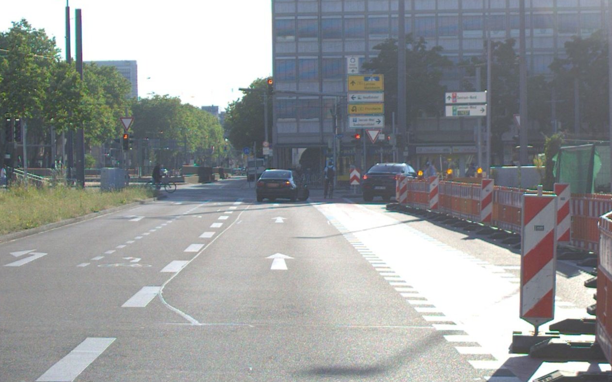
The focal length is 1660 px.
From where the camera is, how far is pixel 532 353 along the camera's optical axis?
1364cm

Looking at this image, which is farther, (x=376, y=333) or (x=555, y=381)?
(x=376, y=333)

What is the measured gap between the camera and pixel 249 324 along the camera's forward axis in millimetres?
16232

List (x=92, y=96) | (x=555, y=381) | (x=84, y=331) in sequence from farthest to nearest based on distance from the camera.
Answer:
1. (x=92, y=96)
2. (x=84, y=331)
3. (x=555, y=381)

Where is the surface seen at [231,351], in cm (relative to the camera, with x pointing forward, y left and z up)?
(1372, 62, -132)

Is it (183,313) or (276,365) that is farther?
(183,313)

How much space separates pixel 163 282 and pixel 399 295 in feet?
10.8

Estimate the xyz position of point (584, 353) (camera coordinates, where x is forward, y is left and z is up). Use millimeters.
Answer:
(13173, -2207, -1280)

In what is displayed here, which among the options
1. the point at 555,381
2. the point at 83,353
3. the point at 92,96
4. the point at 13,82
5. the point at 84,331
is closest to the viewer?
the point at 555,381

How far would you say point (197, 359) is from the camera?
13.1 metres

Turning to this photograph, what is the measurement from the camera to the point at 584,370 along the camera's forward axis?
12.9 metres

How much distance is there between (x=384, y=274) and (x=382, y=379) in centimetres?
1231

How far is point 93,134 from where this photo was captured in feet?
240

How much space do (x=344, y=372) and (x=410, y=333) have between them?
124 inches

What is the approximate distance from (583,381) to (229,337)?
4.57 meters

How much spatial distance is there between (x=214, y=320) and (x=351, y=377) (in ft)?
14.7

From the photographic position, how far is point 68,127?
6471cm

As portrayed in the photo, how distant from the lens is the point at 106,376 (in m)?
12.0

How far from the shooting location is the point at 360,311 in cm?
1795

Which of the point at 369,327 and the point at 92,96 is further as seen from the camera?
the point at 92,96

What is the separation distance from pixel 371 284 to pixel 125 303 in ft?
15.1

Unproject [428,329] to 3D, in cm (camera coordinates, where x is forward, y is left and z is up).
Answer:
(1592, -118, -132)

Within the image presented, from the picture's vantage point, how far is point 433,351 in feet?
45.9
